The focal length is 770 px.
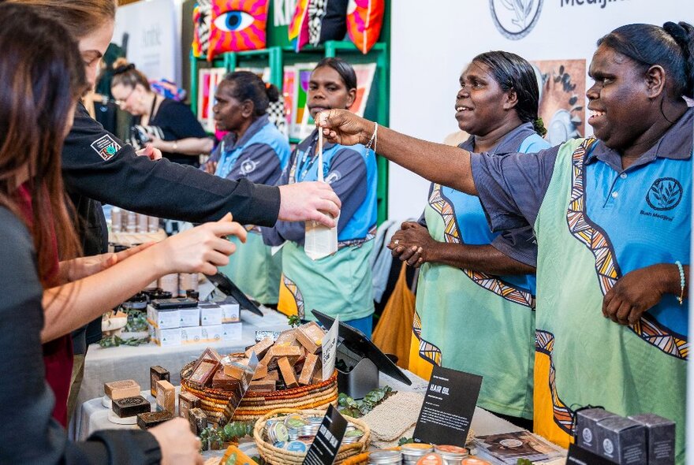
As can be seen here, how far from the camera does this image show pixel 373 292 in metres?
4.21

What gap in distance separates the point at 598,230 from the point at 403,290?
6.52 ft

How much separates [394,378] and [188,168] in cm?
87

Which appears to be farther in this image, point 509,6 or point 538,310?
point 509,6

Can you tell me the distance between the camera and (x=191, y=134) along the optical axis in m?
6.02

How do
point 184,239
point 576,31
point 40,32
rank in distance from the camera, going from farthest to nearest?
point 576,31 > point 184,239 > point 40,32

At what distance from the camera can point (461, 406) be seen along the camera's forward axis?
1668 millimetres

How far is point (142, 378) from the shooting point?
267cm

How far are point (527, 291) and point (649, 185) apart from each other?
74 centimetres

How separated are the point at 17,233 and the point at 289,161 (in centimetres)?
288

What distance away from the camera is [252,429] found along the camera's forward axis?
1.79 meters

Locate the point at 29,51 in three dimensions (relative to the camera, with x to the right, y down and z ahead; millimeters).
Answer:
(-431, -246, 1043)

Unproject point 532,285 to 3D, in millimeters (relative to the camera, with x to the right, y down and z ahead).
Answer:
(615, 176, 2541)

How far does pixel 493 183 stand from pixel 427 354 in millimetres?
743

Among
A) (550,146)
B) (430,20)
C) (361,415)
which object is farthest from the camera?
(430,20)

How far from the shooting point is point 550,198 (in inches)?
82.4

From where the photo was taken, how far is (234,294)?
3.18 metres

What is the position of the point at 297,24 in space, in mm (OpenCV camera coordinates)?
(-338, -1431, 5270)

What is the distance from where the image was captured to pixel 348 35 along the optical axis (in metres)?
5.05

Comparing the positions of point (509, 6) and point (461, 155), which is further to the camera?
point (509, 6)

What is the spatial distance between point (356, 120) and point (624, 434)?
122cm

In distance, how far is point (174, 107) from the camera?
19.9 ft

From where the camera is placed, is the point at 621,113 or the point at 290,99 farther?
the point at 290,99
